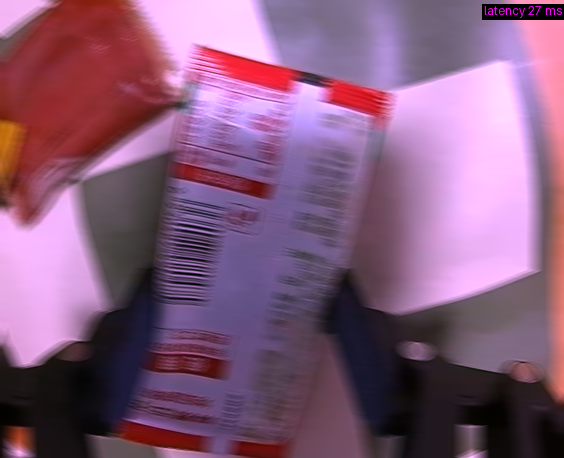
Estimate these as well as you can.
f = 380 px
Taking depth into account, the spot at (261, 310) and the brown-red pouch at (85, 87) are 9.4 centimeters apart.
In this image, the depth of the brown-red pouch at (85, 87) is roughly 11.2 centimeters.
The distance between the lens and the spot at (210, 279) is 10.9 centimeters.
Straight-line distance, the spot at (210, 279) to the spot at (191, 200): 2.3 centimeters.
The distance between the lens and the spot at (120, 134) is 11.9 centimeters.
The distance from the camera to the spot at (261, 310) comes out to 11.2 centimeters.
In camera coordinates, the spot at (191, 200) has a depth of 10.3 centimeters.
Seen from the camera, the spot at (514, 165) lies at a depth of 10.5 centimeters.
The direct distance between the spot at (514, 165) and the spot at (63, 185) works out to 15.9 centimeters.
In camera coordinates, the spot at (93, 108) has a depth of 11.3 centimeters.
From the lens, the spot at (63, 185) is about 12.8 centimeters away.
